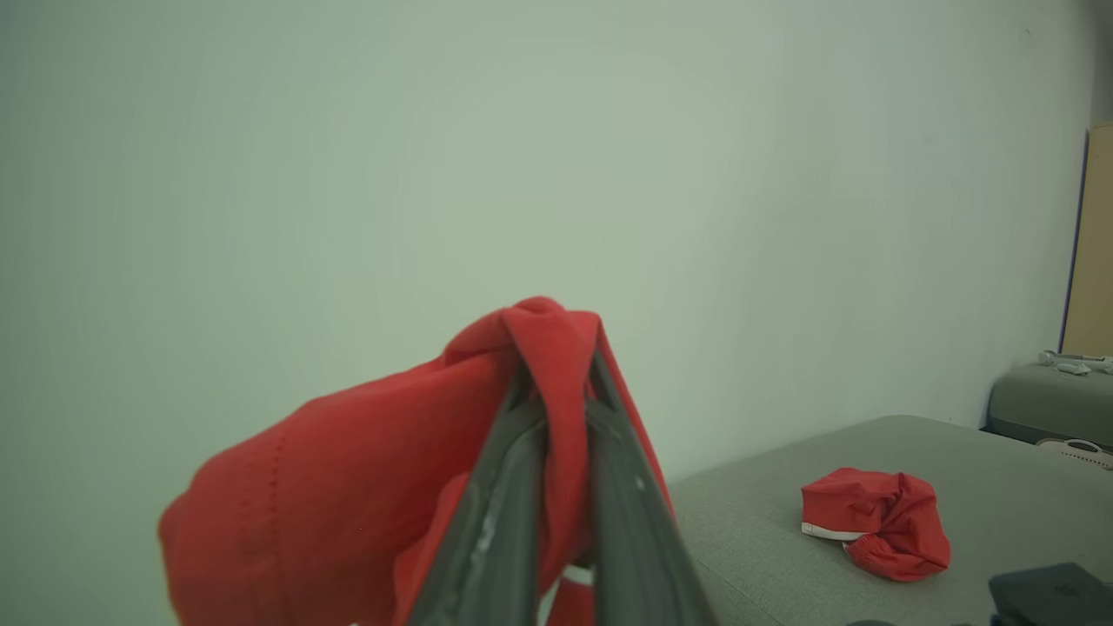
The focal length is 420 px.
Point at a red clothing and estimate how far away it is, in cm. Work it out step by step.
Location: (867, 507)
Edge pixels: (871, 571), (881, 472)
Apparent span = √((881 - 871)² + (571 - 472)²) = 100 px
Physical span ≈ 12.5 cm
Depth = focal length · physical span / apparent span = 420 · 12.5 / 100 = 52.5 cm
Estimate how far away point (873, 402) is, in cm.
122.4
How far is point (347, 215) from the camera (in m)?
0.49
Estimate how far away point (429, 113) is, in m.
0.51
